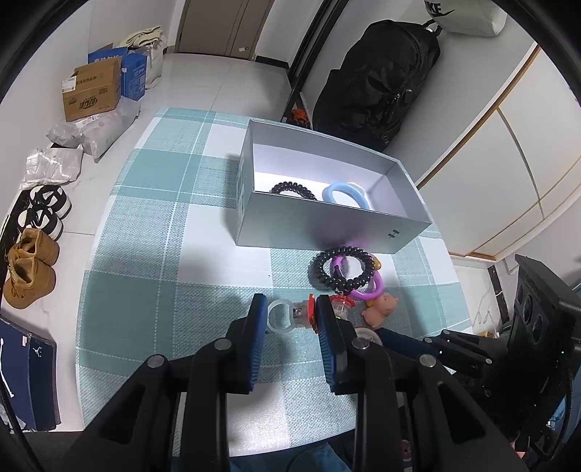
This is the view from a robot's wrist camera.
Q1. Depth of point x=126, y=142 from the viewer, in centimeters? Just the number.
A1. 68.7

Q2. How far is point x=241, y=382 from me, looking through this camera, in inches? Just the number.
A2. 2.5

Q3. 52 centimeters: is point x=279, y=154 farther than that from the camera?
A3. No.

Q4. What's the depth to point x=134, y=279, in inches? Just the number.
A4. 5.2

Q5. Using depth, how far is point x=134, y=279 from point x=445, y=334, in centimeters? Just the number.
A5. 25.7

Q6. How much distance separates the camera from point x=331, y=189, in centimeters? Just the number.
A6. 24.3

